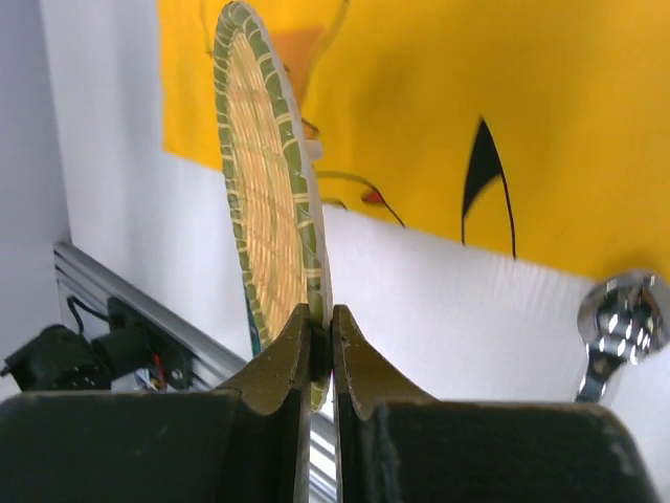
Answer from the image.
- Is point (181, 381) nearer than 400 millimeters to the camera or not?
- nope
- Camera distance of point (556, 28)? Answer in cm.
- 20.5 centimeters or so.
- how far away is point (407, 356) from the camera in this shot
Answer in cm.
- Somewhere near 31.5 centimeters.
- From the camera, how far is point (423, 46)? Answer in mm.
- The depth is 247 millimeters.
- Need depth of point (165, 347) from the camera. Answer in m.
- 0.529 meters from the camera.
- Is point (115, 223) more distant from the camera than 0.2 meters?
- yep
